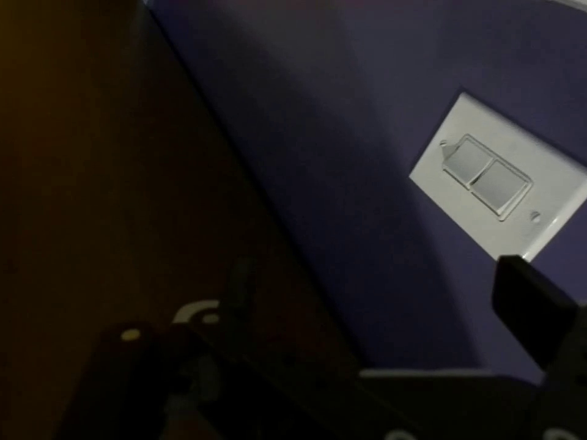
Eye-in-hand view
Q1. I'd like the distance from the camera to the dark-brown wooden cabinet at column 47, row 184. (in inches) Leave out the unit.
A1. 15.6

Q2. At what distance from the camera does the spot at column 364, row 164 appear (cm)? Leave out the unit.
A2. 42.9

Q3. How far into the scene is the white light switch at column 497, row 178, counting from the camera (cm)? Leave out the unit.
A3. 30.9

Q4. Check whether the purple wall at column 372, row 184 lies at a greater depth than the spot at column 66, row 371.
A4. Yes

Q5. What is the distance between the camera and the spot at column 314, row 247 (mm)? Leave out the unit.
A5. 483

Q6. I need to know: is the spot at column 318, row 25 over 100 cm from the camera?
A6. No

